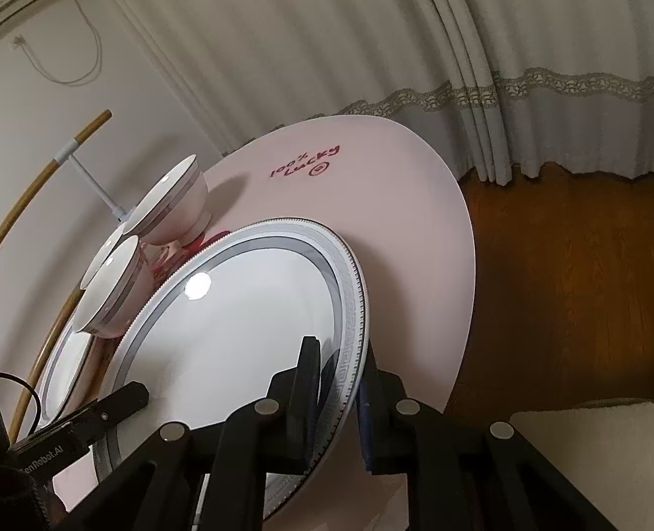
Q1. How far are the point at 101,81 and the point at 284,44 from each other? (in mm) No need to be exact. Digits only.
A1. 989

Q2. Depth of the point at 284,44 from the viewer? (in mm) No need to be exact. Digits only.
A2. 892

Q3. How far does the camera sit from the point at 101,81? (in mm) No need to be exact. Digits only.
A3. 1015

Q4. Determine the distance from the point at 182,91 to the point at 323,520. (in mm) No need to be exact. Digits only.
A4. 1661

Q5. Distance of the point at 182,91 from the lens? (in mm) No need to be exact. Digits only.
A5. 1233

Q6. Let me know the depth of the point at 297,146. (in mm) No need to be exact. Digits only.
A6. 326

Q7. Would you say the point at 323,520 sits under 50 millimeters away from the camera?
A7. No.

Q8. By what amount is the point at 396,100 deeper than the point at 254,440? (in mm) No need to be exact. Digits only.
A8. 874

